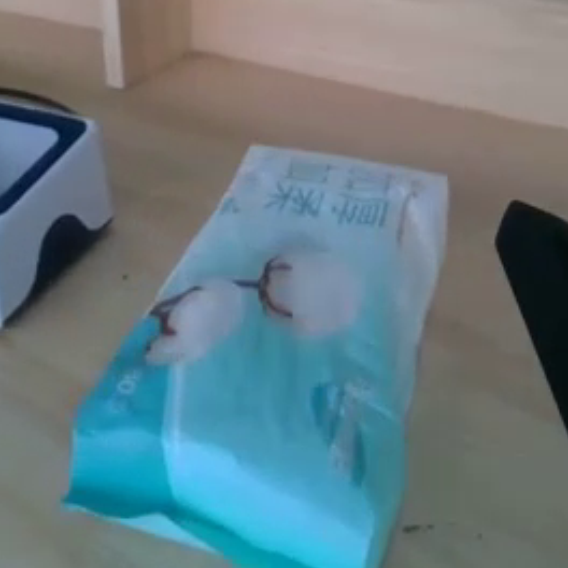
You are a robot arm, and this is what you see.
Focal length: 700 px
Width-wise, the pack comes in at 11 centimetres.
